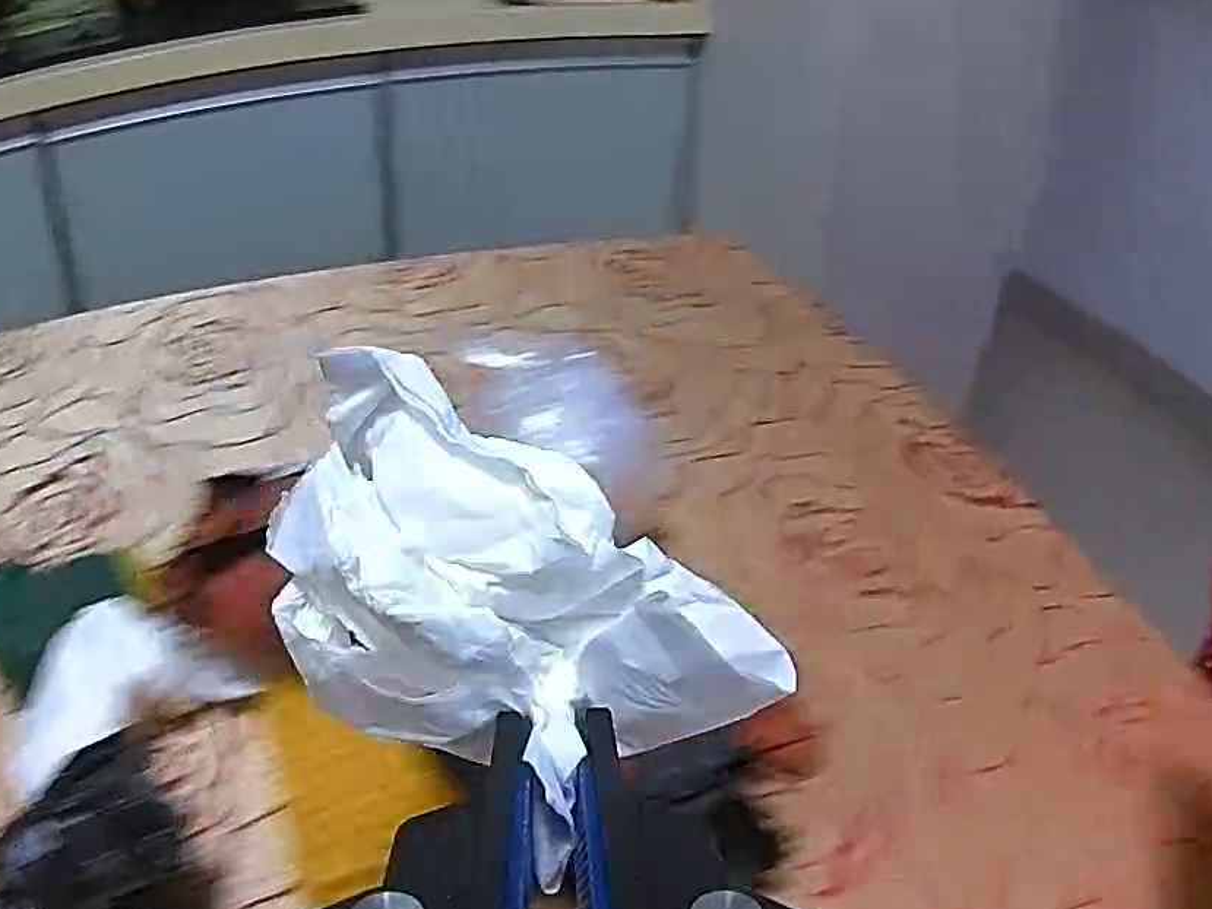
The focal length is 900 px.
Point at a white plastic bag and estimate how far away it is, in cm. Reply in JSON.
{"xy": [464, 583], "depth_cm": 12.8}
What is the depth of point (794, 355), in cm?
46.5
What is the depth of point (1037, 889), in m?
0.22
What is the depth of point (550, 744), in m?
0.12
